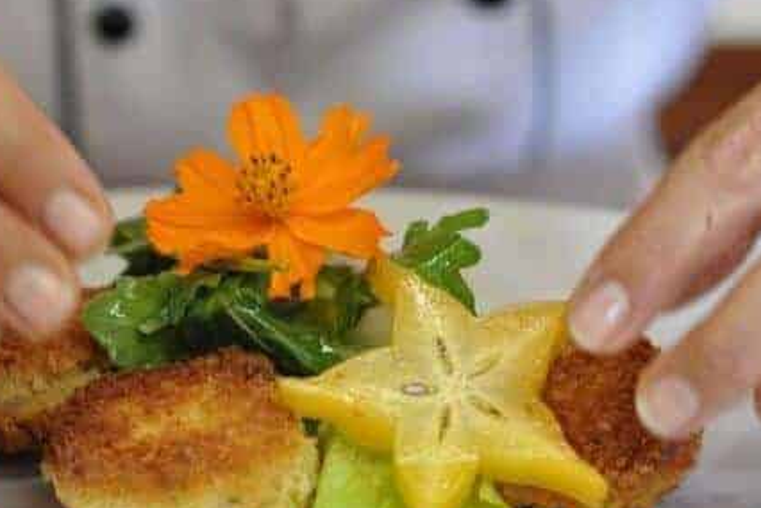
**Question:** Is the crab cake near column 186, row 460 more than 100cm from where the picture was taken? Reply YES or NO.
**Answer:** NO

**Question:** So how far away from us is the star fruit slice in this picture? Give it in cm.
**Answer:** Approximately 56.9cm.

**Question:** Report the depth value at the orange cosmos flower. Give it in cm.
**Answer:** About 59.3cm.

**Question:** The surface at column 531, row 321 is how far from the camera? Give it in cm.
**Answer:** Its depth is about 58.7cm.

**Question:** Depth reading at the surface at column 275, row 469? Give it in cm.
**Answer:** Its depth is about 54.8cm.

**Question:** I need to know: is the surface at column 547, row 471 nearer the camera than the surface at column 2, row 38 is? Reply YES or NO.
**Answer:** YES

